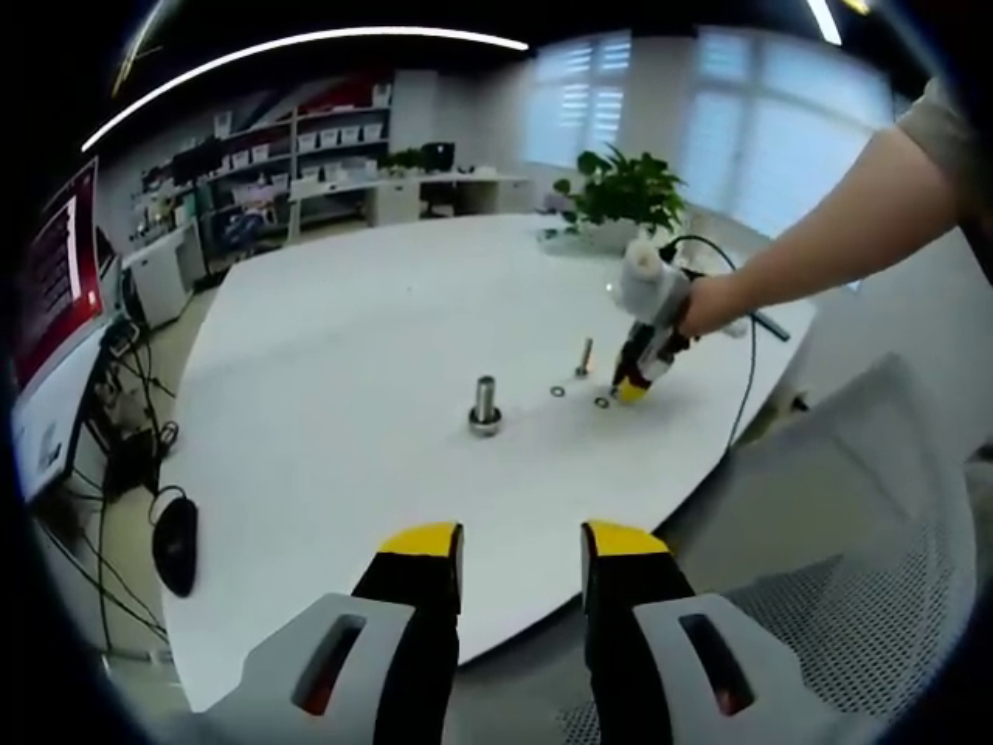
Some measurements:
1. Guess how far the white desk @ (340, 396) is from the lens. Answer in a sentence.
Measured from the camera, the white desk @ (340, 396) is 15 inches away.
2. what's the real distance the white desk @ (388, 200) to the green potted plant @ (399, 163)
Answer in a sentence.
The distance of the white desk @ (388, 200) from the green potted plant @ (399, 163) is about 25 inches.
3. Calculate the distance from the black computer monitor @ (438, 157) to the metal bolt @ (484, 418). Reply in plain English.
Straight-line distance, the black computer monitor @ (438, 157) to the metal bolt @ (484, 418): 154 inches.
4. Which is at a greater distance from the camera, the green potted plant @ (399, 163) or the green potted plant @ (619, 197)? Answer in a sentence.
Out of the green potted plant @ (399, 163) and the green potted plant @ (619, 197), the one further from the camera is the green potted plant @ (399, 163).
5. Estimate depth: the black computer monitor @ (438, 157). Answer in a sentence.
The black computer monitor @ (438, 157) lies at roughly 122 inches from the camera.
